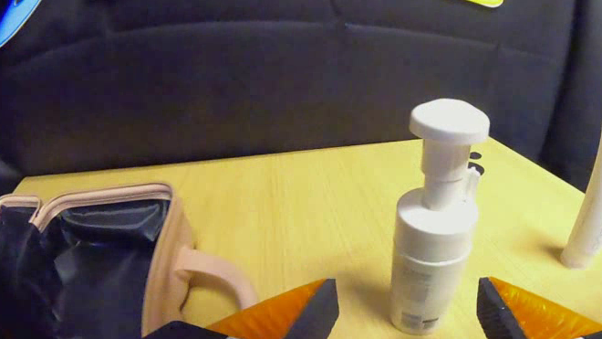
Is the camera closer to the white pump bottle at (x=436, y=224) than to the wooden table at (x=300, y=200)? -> yes
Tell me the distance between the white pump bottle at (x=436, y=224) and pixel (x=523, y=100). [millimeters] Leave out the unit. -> 555
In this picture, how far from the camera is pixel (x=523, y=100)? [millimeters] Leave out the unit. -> 457
